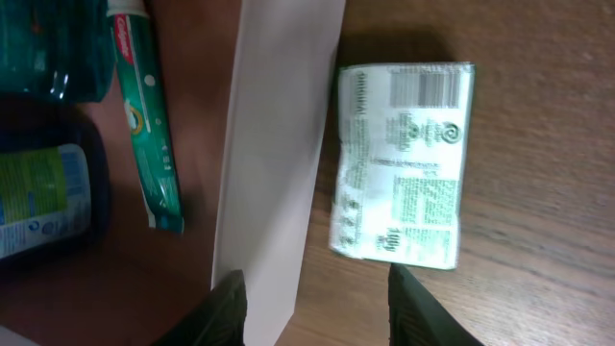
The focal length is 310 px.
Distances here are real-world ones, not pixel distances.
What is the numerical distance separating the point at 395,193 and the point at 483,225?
0.187 feet

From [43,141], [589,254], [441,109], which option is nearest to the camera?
[441,109]

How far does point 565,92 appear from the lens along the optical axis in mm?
134

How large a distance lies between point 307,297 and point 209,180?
93 mm

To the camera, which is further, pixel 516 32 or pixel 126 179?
pixel 126 179

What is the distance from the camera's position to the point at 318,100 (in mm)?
152

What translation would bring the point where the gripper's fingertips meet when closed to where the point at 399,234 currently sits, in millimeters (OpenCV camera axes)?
(41, -8, 39)

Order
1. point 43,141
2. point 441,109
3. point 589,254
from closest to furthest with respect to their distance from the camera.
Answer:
point 441,109 < point 589,254 < point 43,141

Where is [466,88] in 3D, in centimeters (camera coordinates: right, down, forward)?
(6.2, -3.2, 11.9)

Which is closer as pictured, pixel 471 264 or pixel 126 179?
pixel 471 264

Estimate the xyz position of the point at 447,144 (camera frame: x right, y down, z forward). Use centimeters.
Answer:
(5.6, -1.1, 12.3)

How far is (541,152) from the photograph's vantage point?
14.0 centimetres

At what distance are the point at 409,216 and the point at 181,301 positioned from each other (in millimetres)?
146

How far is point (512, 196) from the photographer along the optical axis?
0.147 metres

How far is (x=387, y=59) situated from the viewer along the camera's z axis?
0.152m

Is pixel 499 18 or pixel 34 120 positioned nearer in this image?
pixel 499 18

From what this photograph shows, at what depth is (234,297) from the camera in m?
0.083

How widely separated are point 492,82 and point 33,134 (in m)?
0.251

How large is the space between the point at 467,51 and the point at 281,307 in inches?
6.31

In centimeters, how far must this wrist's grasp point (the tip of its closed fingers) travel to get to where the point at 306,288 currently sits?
9.7

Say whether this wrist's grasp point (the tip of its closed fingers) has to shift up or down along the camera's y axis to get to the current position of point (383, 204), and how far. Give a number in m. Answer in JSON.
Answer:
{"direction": "up", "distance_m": 0.021}

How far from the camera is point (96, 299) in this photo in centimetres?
17.3

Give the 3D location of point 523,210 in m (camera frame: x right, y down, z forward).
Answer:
(0.103, 0.018, 0.146)

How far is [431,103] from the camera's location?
0.122 metres

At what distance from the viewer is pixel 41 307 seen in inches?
6.25

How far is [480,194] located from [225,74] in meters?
0.148

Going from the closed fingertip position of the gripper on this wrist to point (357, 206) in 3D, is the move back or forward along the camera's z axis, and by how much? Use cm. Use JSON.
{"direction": "forward", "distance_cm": 4.3}
